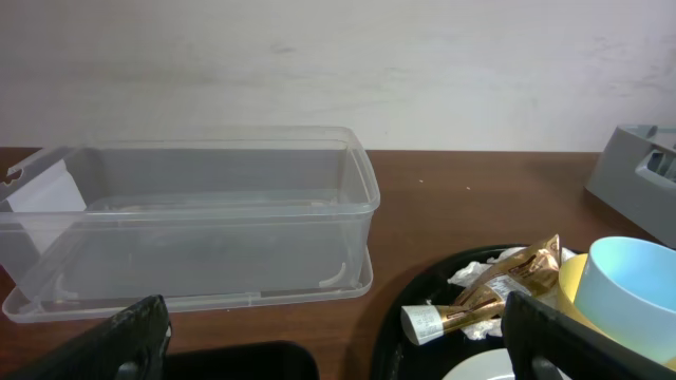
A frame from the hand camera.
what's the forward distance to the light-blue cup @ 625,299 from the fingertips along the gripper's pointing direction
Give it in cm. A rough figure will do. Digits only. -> 10
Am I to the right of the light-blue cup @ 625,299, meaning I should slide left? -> No.
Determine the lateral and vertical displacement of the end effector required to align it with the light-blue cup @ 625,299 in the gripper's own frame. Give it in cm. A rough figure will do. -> 19 right / 9 down
